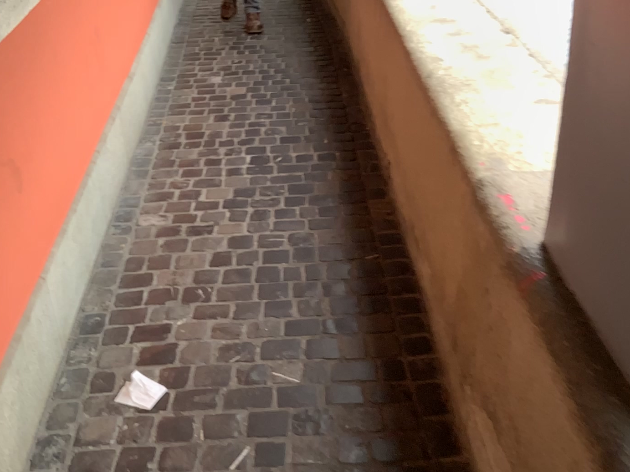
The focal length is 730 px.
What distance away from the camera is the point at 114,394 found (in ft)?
6.45

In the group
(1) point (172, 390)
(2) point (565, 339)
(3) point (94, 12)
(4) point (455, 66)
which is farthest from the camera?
(3) point (94, 12)

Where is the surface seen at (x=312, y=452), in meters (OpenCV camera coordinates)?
(-0.01, 0.52, 1.77)

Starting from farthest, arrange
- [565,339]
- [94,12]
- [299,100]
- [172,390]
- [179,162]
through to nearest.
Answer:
[299,100] > [179,162] > [94,12] > [172,390] > [565,339]

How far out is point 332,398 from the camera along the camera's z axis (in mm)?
1928

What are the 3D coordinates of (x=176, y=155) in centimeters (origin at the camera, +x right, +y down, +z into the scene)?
(-62, -36, 326)

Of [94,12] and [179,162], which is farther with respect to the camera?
[179,162]

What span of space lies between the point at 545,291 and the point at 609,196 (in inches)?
9.7

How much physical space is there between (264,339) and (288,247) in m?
0.50

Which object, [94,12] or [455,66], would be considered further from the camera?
[94,12]

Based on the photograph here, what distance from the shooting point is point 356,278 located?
2.39m

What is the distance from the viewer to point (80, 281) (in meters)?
2.33

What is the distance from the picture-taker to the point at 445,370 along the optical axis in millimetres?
1946

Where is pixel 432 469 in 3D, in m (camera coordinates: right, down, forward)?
(0.27, 0.54, 1.72)

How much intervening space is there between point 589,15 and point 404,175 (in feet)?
4.37

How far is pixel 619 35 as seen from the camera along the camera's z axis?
95 centimetres

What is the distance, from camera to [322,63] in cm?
422

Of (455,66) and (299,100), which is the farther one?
(299,100)

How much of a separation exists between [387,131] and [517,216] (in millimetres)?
1393

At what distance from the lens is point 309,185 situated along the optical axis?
296 cm

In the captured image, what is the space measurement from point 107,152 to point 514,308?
6.70 ft

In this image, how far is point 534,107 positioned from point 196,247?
127 centimetres

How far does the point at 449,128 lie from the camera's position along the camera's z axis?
1.82 m
